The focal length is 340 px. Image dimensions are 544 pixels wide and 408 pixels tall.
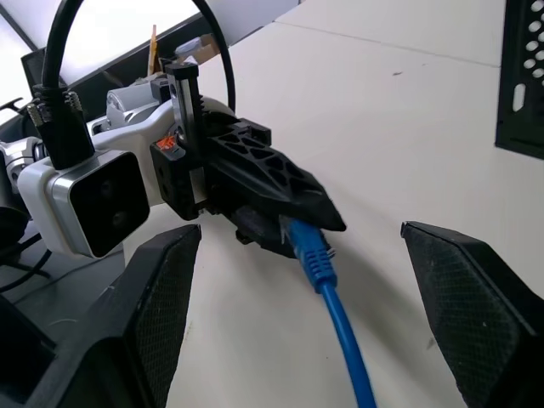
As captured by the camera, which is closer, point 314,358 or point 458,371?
point 458,371

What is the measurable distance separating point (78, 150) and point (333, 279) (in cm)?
12.1

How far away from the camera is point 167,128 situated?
0.186 metres

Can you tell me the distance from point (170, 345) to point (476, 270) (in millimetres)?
67

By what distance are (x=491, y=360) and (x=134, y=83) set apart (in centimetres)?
23.1

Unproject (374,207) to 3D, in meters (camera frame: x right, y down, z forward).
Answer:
(0.077, 0.003, 0.242)

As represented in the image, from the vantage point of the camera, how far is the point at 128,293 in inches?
2.53

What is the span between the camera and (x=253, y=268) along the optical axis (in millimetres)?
248

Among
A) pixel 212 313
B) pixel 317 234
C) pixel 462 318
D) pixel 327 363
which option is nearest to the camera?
pixel 462 318

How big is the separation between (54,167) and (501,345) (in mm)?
166

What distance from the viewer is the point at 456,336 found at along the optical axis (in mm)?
74

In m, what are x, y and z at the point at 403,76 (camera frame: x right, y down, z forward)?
(0.141, -0.132, 0.345)

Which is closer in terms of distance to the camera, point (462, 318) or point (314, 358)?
point (462, 318)

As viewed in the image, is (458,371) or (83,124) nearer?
(458,371)

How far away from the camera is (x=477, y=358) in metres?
0.067

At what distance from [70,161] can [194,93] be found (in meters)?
0.062

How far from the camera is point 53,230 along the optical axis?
14.8 centimetres

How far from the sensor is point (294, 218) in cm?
13.4

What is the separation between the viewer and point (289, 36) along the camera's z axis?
567 millimetres

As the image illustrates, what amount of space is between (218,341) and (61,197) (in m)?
0.133

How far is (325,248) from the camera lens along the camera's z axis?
4.92 inches

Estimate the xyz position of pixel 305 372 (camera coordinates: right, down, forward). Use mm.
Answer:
(21, 93, 183)

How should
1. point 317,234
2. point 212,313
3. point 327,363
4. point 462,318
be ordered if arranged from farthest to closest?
point 212,313 → point 327,363 → point 317,234 → point 462,318
